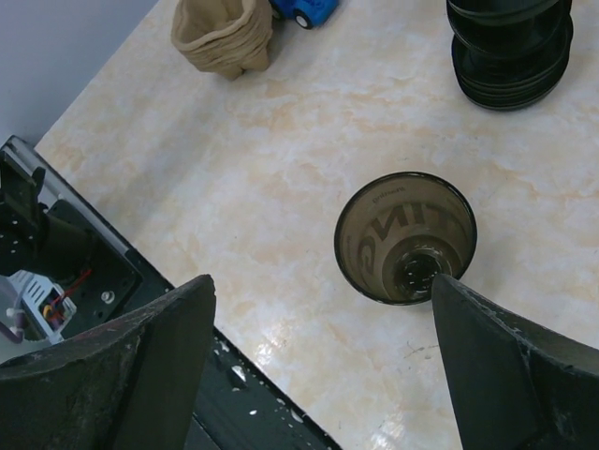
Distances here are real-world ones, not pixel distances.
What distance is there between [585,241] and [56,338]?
0.522m

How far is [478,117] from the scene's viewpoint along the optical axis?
358 mm

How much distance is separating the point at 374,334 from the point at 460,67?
0.240 metres

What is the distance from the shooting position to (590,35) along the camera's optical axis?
34.2cm

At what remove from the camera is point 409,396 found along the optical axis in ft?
0.972

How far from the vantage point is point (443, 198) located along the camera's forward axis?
0.262 metres

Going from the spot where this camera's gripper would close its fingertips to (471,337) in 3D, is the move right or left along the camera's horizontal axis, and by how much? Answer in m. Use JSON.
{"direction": "right", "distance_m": 0.037}

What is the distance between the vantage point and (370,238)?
29.1 cm

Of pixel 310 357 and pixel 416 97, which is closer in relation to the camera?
pixel 310 357

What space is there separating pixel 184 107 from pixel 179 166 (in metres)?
0.090

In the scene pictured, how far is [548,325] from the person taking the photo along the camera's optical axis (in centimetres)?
27.4

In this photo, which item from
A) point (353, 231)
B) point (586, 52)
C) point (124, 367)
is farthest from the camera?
point (586, 52)

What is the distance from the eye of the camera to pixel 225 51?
44.2cm

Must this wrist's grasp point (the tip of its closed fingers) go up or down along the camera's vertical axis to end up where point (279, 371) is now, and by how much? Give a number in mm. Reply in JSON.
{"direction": "down", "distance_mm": 103}

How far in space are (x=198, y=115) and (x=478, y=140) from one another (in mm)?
334

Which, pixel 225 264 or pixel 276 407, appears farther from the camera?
pixel 225 264

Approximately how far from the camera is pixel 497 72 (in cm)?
31.0

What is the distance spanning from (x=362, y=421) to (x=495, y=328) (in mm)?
246

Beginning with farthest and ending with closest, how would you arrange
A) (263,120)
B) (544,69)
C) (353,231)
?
(263,120), (544,69), (353,231)

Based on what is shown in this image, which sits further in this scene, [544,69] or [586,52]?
[586,52]

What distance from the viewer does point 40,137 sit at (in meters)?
0.695

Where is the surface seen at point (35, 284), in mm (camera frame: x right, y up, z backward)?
(-318, -72, -514)

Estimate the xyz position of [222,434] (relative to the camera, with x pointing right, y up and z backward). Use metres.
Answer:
(-0.064, -0.175, -0.343)

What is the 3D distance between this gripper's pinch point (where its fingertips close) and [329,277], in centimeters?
21.3

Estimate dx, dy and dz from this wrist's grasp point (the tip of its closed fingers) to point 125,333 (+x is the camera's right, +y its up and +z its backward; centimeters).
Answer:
(-4.8, -0.3, 5.5)

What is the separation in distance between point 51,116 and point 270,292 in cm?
54.3

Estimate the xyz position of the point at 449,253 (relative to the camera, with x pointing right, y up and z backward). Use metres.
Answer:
(0.120, -0.023, -0.314)
